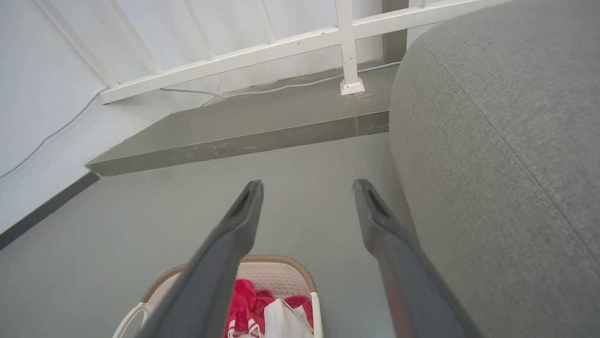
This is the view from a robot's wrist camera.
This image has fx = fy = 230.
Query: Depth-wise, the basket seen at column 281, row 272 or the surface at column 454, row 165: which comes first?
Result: the surface at column 454, row 165
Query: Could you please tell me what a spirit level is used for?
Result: Checking whether a surface is level
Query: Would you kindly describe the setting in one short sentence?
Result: It is an indoor area with a smooth grey floor, a raised step and a white railing.
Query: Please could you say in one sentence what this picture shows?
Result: Two dark gripper fingers reach over a grey floor towards a light basket holding red and white fabric, with a grey upholstered piece on the right and a white railing behind.
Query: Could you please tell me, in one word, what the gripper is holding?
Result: Nothing
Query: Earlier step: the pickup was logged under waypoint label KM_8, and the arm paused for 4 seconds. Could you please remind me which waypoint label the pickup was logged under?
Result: Waypoint label KM_8
